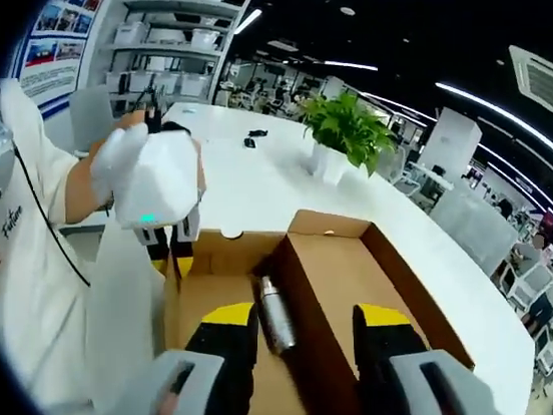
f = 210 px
The distance from the camera to pixel (398, 99) is 161.1 inches.
The distance from the camera to pixel (393, 189) is 39.3 inches.
The distance from the camera to pixel (136, 128) is 4.3 inches.
The distance from the camera to pixel (418, 266) is 18.7 inches.
The distance from the camera to pixel (305, 158) is 35.7 inches.
The distance from the camera to pixel (271, 102) is 187.5 inches.
